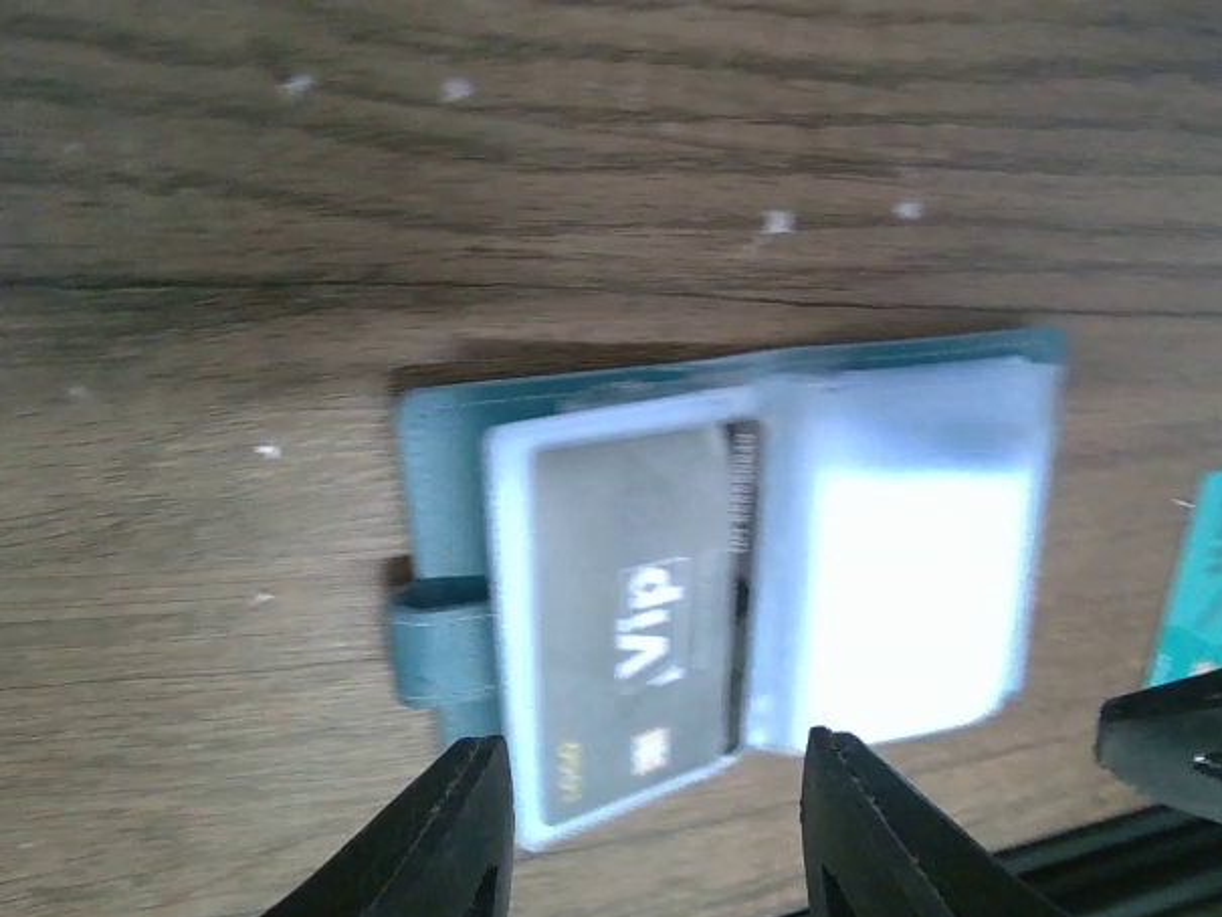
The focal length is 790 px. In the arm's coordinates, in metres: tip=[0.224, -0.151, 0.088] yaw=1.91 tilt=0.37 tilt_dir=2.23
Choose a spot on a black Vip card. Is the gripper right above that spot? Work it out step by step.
Black Vip card: pixel (643, 516)
Spot straight below the gripper: (545, 579)
Gap right in the picture: about 0.021 m
Gap up in the picture: about 0.008 m
Picture right, in the arm's axes = (cos(yaw), sin(yaw)) = (cos(1.91), sin(1.91)) = (-0.333, 0.943)
Picture up, in the arm's axes = (-sin(yaw), cos(yaw)) = (-0.943, -0.333)
Move = gap right * picture right + gap up * picture up = 0.021 * (-0.333, 0.943) + 0.008 * (-0.943, -0.333) = (-0.015, 0.017) m
Target = tip + move = (0.224, -0.151) + (-0.015, 0.017) = (0.209, -0.134) m
Length of the move = sqrt((-0.015)^2 + 0.017^2) = 0.023 m
Lined up (within 0.02 m)? 0.023 >= 0.02, so no
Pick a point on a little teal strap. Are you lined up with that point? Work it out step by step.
Little teal strap: pixel (437, 617)
Spot straight below the gripper: (545, 579)
Gap right in the picture: about -0.021 m
Gap up in the picture: about -0.008 m
Picture right, in the arm's axes = (cos(yaw), sin(yaw)) = (cos(1.91), sin(1.91)) = (-0.333, 0.943)
Picture up, in the arm's axes = (-sin(yaw), cos(yaw)) = (-0.943, -0.333)
Move = gap right * picture right + gap up * picture up = -0.021 * (-0.333, 0.943) + (-0.008) * (-0.943, -0.333) = (0.015, -0.017) m
Target = tip + move = (0.224, -0.151) + (0.015, -0.017) = (0.239, -0.168) m
Length of the move = sqrt(0.015^2 + (-0.017)^2) = 0.023 m
Lined up (within 0.02 m)? 0.023 >= 0.02, so no
